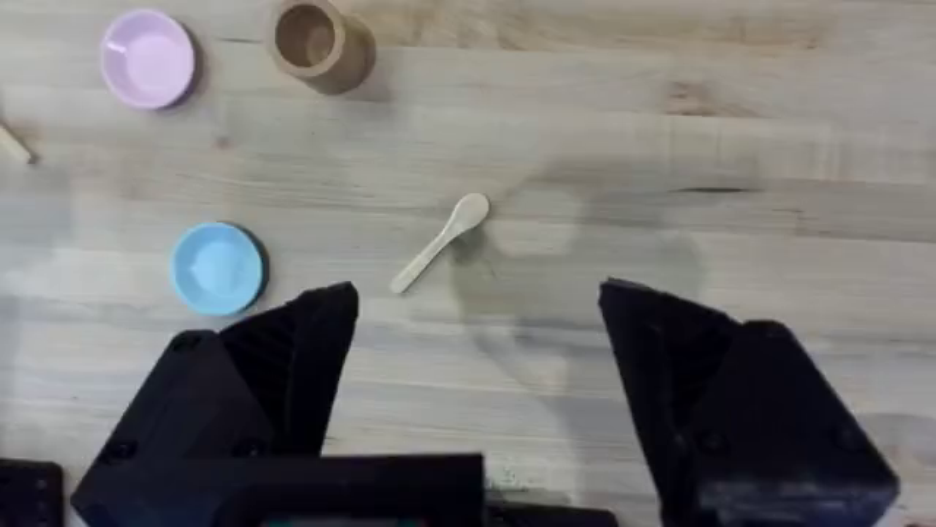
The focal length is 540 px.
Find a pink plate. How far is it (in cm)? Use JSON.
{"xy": [148, 60], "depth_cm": 44.2}
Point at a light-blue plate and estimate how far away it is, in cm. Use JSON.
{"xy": [217, 267], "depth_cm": 45.4}
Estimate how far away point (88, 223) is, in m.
0.461
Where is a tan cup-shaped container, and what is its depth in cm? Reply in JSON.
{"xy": [315, 46], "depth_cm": 42.6}
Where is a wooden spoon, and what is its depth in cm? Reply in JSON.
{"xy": [440, 242], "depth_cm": 44.3}
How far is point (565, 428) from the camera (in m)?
0.453
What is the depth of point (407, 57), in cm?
43.5
